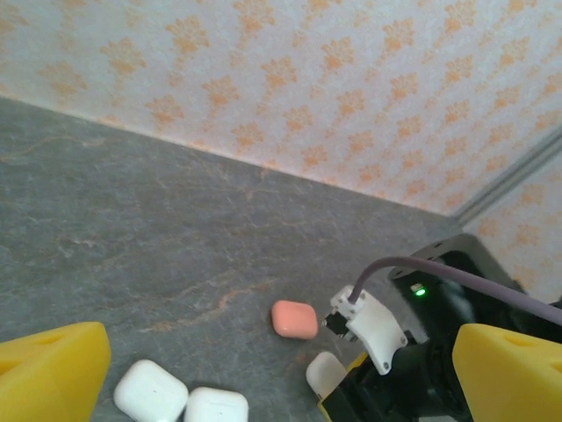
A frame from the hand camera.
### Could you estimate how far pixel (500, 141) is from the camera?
736 mm

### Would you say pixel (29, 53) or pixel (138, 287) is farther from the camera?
pixel (29, 53)

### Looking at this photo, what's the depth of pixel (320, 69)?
544 mm

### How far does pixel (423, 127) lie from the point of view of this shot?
672 mm

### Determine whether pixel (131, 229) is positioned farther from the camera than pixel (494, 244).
no

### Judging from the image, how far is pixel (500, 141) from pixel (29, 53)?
857 mm

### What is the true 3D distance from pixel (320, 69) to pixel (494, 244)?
623 mm

